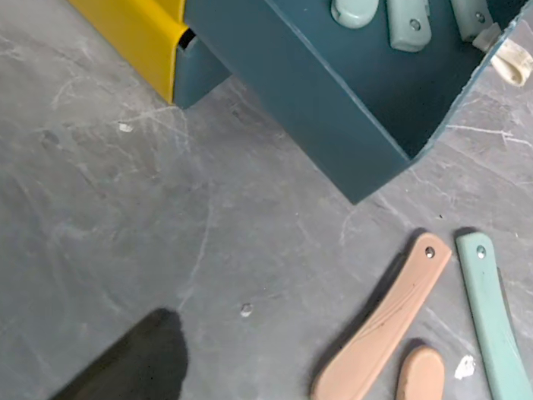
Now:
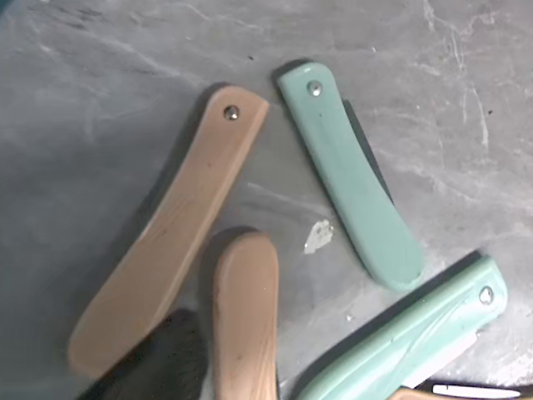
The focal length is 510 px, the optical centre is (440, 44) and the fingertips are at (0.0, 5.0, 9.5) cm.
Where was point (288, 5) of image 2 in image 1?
[467, 186]
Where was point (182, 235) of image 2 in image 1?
[391, 332]
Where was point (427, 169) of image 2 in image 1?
out of view
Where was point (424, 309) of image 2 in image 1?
out of view
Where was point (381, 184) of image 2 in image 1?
[515, 341]
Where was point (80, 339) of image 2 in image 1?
[323, 387]
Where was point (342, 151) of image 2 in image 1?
[493, 306]
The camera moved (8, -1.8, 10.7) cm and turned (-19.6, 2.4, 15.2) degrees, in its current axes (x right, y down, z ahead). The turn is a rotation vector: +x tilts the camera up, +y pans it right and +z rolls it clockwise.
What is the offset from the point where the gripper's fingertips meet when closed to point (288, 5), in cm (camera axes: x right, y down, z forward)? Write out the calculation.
Match in image 1: (467, 186)
Lens distortion: small
Without the rotation = (467, 186) rotated by (19.6, -2.4, -15.2) degrees = (457, 1)
Shift in x = 457 - 288 = 169 px
Pixels from centre = 457 - 440 = 17 px
Depth = (focal length * move right - pixels from centre * move ahead) / shift = (510 * 8 - 17 * 10.7) / 169 = (4080 - 181.9) / 169 = 3898.1 / 169 = 23.1 cm
Right of the camera = (x - centre x) * depth / focal length = (288 - 440) * 23.1 / 510 = -6.9 cm
Down from the camera = (y - centre y) * depth / focal length = (5 - 44) * 23.1 / 510 = -1.8 cm
From the fingertips = (right, down, depth) - fingertips = (-6.9, -1.8, 23.1) - (0.0, 5.0, 9.5) = (-6.9, -6.8, 13.6) cm
Between the fingers? no
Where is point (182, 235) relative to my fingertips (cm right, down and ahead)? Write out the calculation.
Match in image 1: (391, 332)
Lens distortion: small
Without the rotation = (391, 332) rotated by (19.6, -2.4, -15.2) degrees = (423, 140)
Shift in x = 423 - 182 = 241 px
Pixels from centre = 423 - 440 = -17 px
Depth = (focal length * move right - pixels from centre * move ahead) / shift = (510 * 8 - (-17) * 10.7) / 241 = (4080 - (-181.9)) / 241 = 4261.9 / 241 = 17.7 cm
Right of the camera: about -8.9 cm
Down from the camera: about 6.2 cm
From the fingertips = (right, down, depth) - fingertips = (-8.9, 6.2, 17.7) - (0.0, 5.0, 9.5) = (-8.9, 1.2, 8.2) cm
Between the fingers? no
